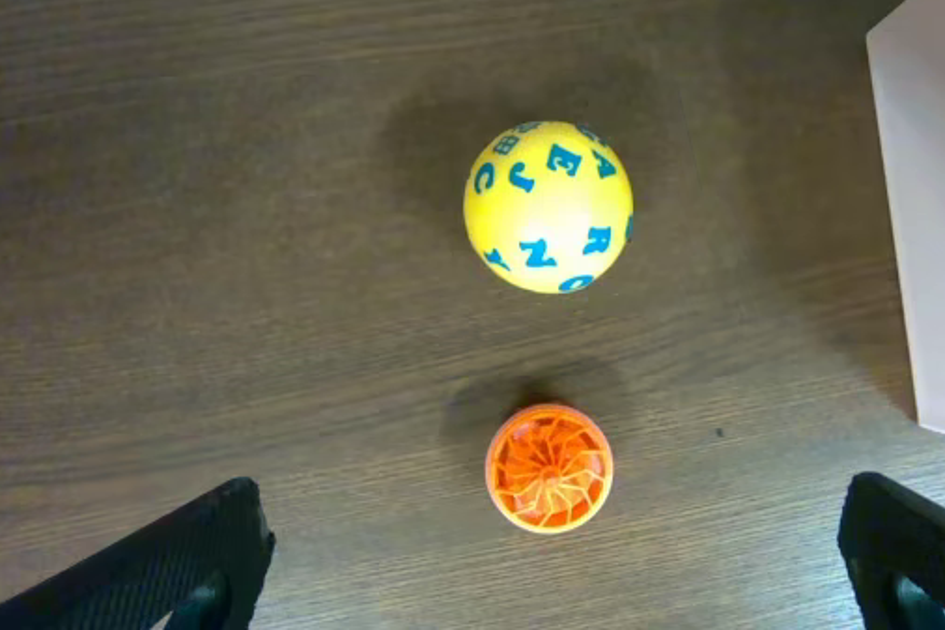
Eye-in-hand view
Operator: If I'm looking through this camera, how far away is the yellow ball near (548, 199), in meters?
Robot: Close to 0.211 meters.
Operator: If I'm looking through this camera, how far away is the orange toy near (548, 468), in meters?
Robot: Close to 0.240 meters.
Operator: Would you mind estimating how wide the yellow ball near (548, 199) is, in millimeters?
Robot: Just about 62 millimeters.
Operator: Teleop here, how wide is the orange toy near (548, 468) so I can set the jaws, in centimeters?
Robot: I'd put it at 5.1 centimeters.
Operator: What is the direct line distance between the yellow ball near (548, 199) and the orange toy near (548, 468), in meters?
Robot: roughly 0.106 meters
